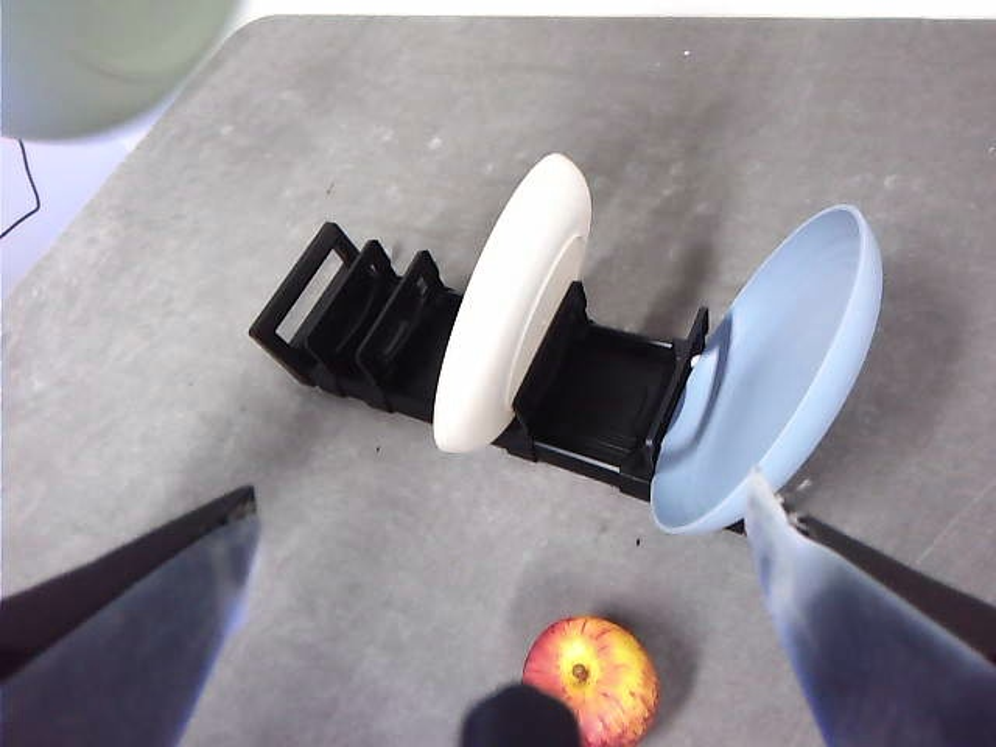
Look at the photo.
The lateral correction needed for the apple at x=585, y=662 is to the right.
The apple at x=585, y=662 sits 37.0cm from the camera.
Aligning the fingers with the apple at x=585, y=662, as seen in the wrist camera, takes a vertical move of 20.4cm down.
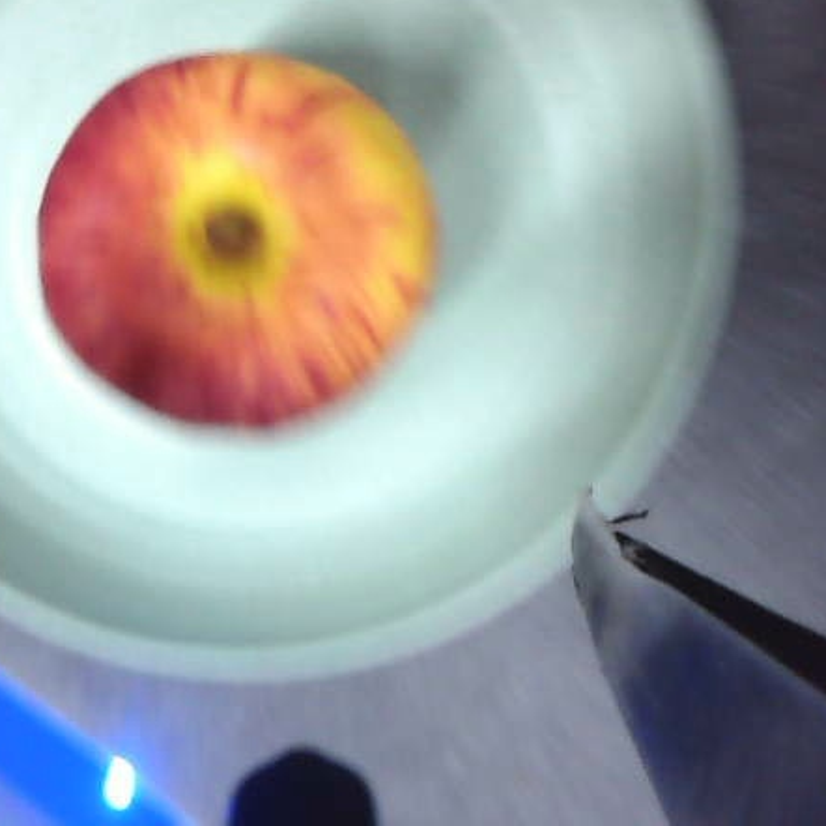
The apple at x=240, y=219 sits 13.3cm from the camera.
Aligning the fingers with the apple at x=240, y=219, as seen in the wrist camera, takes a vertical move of 4.7cm up.
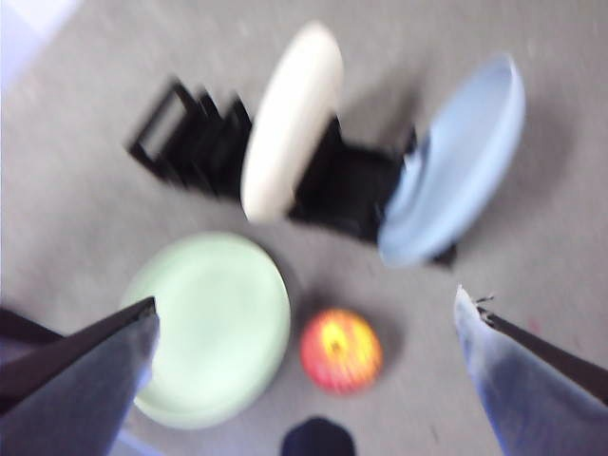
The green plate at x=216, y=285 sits 49.6cm from the camera.
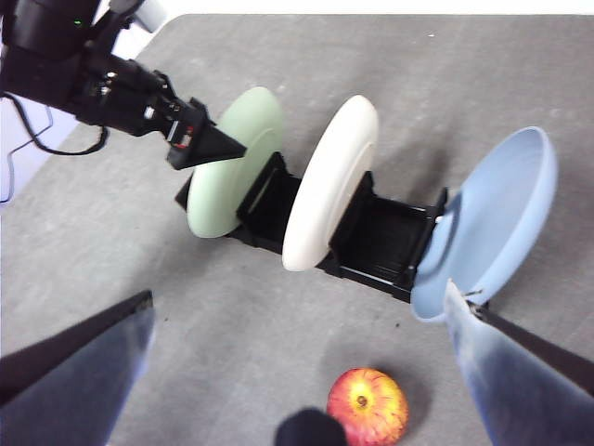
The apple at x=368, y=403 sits 37.0cm from the camera.
